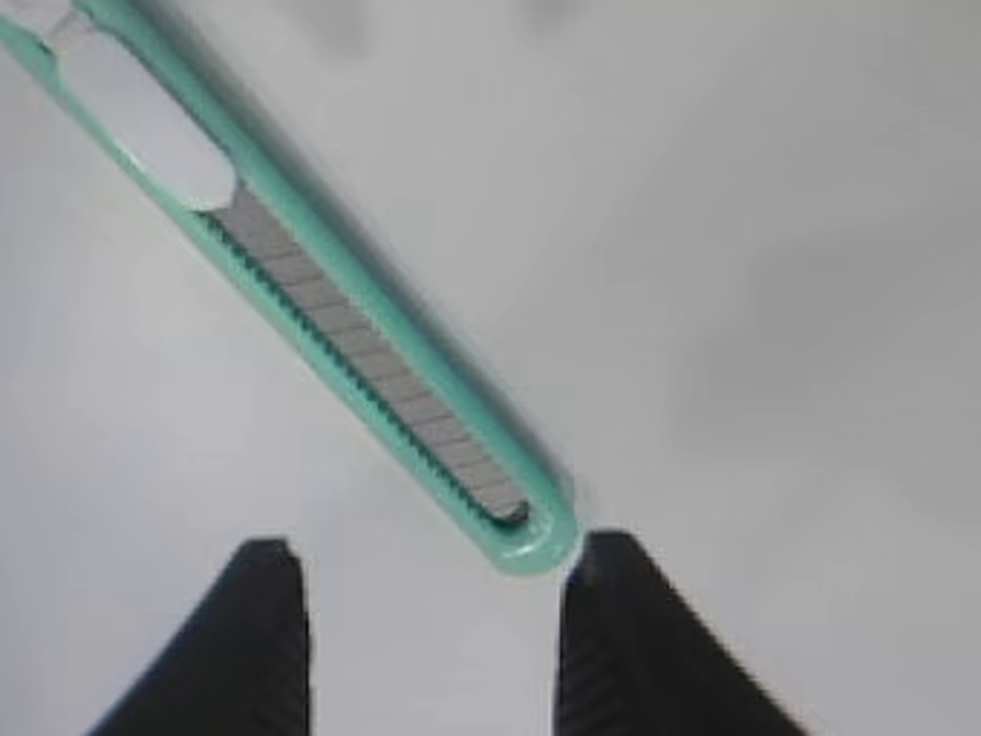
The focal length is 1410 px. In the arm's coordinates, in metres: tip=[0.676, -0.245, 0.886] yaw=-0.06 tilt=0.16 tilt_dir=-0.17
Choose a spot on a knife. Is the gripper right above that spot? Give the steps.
Knife: pixel (278, 261)
Where the gripper would land: (324, 211)
Error right in the image: about -0.007 m
Error up in the image: about -0.006 m
Image right, in the arm's axes = (cos(yaw), sin(yaw)) = (cos(-0.06), sin(-0.06)) = (0.998, -0.060)
Image up, in the arm's axes = (-sin(yaw), cos(yaw)) = (0.060, 0.998)
Move = error right * image right + error up * image up = -0.007 * (0.998, -0.060) + (-0.006) * (0.060, 0.998) = (-0.007, -0.006) m
New position = tip + move = (0.676, -0.245) + (-0.007, -0.006) = (0.669, -0.251) m
Distance to move = sqrt((-0.007)^2 + (-0.006)^2) = 0.009 m
Lined up (within 0.02 m)? 0.009 < 0.02, so yes
